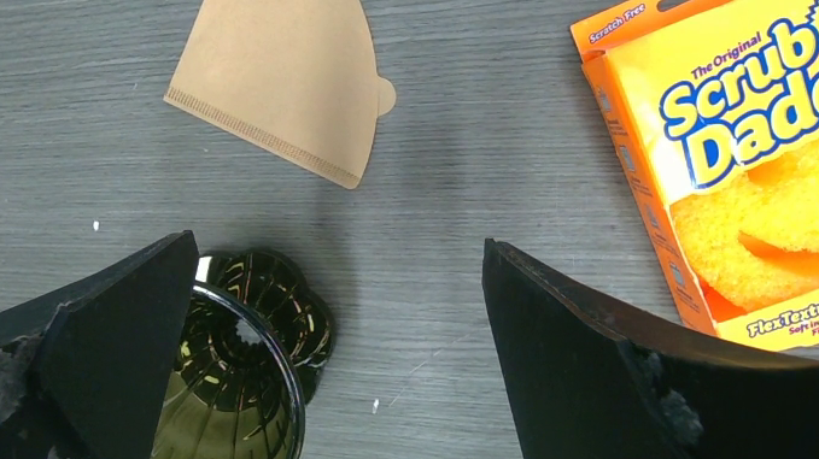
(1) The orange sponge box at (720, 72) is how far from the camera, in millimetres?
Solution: 191 mm
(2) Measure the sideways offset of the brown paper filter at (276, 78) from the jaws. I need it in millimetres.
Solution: left by 33 mm
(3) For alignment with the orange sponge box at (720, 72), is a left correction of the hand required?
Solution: nope
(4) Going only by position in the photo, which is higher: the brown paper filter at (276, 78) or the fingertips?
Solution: the brown paper filter at (276, 78)
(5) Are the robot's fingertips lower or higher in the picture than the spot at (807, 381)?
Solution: higher
